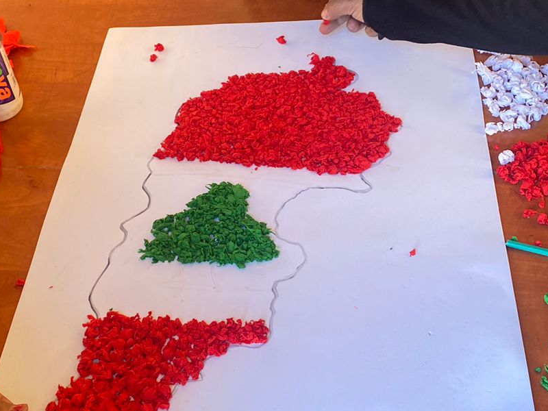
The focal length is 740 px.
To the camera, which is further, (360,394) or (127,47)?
(127,47)

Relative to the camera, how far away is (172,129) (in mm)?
942

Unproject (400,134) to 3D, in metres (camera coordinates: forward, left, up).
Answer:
(0.91, -0.15, 0.09)

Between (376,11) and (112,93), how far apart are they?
1.21ft

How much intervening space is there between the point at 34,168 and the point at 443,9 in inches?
21.9

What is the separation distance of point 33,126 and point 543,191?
2.07 ft

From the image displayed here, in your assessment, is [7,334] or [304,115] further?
[304,115]

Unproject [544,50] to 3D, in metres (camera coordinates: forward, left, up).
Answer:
(0.94, -0.33, 0.19)

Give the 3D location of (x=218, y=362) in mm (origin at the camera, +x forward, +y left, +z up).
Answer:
(729, 55, -155)

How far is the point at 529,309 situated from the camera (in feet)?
2.46

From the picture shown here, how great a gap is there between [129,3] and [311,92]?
352 millimetres

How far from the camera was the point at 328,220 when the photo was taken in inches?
32.9

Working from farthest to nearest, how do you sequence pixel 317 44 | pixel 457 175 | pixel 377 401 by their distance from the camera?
pixel 317 44
pixel 457 175
pixel 377 401

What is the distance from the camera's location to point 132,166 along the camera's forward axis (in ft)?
2.96

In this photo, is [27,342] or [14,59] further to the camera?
[14,59]

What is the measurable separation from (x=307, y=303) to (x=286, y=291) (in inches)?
1.1

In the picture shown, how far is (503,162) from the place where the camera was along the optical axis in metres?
0.87

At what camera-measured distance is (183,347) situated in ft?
2.41

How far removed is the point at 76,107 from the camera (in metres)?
0.98

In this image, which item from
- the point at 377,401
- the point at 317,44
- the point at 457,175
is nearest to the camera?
the point at 377,401

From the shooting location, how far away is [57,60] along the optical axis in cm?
104

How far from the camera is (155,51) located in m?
1.04

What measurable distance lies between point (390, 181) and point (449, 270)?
13cm
